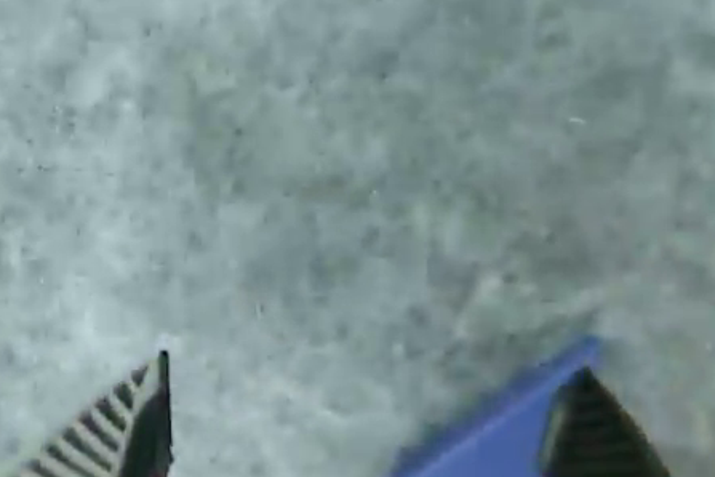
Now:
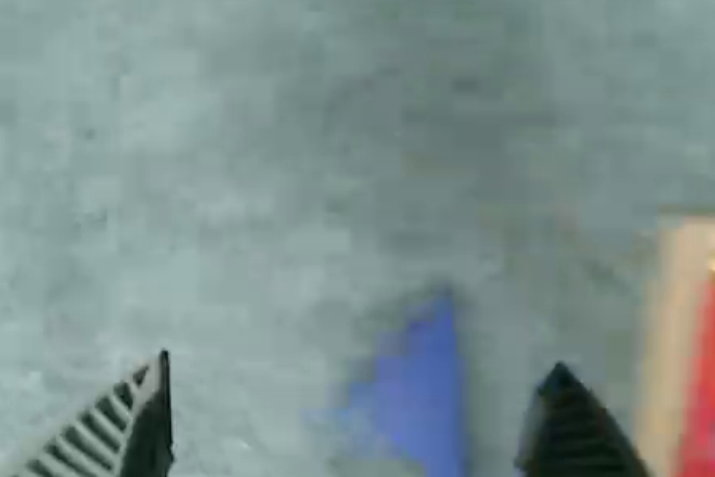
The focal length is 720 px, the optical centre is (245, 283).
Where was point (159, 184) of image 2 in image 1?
[197, 75]
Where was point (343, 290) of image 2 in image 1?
[432, 296]
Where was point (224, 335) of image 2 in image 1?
[246, 322]
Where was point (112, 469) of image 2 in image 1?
on the gripper
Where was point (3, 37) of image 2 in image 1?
out of view
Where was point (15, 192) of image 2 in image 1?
out of view
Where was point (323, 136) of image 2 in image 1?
[463, 62]
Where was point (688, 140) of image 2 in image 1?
out of view
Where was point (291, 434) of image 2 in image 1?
out of view
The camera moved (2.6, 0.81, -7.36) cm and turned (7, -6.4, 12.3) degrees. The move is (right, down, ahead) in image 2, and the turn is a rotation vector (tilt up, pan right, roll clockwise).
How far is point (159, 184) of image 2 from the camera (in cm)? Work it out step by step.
Match in image 1: (197, 75)
Lens distortion: small
Corrected for the turn = (197, 75) rotated by (-7, 6.4, -12.3) degrees = (245, 174)
Parallax in x = 245 − 159 = 86 px
Pixels from centre = 245 − 245 = 0 px
Depth = (focal length × move right − pixels from centre × move ahead) ÷ parallax = (720 × 2.6 − 0 × (-7.36)) ÷ 86 = (1872 − 0) ÷ 86 = 1872 ÷ 86 = 21.8 cm
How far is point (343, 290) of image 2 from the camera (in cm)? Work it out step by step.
Match in image 1: (432, 296)
Lens distortion: small
Corrected for the turn = (432, 296) rotated by (-7, 6.4, -12.3) degrees = (530, 335)
Parallax in x = 530 − 343 = 187 px
Pixels from centre = 530 − 245 = 285 px
Depth = (focal length × move right − pixels from centre × move ahead) ÷ parallax = (720 × 2.6 − 285 × (-7.36)) ÷ 187 = (1872 − (-2097.6)) ÷ 187 = 3969.6 ÷ 187 = 21.2 cm
